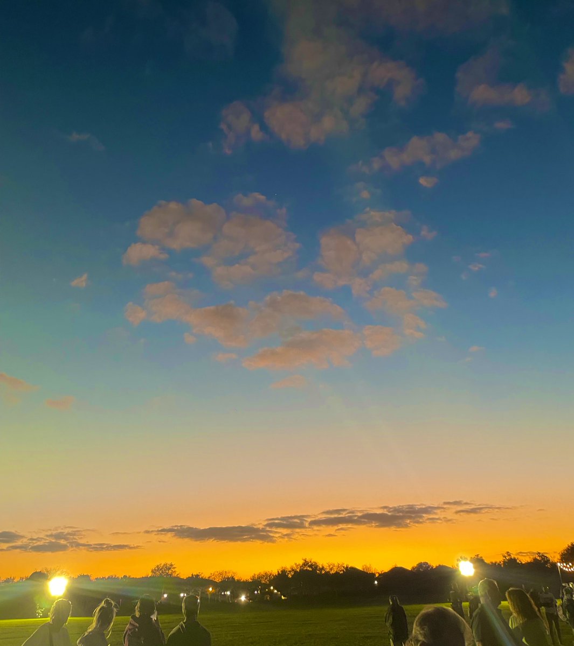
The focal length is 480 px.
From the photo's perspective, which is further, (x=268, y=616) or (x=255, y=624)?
(x=268, y=616)

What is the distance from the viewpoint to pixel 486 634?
730 centimetres

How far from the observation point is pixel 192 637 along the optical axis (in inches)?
260

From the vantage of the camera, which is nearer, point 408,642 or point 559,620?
point 408,642

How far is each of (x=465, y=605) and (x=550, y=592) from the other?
155 feet

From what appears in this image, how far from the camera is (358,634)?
28656mm

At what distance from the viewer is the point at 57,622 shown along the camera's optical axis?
724 cm

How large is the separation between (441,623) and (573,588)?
18315 mm

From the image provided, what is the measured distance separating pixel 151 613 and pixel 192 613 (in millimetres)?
2164

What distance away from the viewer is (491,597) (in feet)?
25.2

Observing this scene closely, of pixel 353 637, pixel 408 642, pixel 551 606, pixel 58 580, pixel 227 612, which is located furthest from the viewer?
pixel 227 612

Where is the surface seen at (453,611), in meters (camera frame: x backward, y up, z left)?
(-3.44, -2.08, -1.20)

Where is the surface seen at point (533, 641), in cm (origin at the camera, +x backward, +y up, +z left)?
(-735, -490, -379)

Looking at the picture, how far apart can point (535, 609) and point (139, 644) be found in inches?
261

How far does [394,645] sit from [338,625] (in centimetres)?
2480

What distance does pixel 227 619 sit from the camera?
4928 centimetres

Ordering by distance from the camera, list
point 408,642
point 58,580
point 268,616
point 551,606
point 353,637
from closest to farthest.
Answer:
point 408,642
point 58,580
point 551,606
point 353,637
point 268,616

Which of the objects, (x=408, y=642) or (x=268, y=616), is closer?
(x=408, y=642)

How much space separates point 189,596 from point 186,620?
0.33m

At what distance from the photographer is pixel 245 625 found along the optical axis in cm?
4050

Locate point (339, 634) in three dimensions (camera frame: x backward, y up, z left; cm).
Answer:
(-2944, -1920, -325)

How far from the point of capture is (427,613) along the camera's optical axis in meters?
3.61

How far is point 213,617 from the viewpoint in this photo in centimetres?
5469
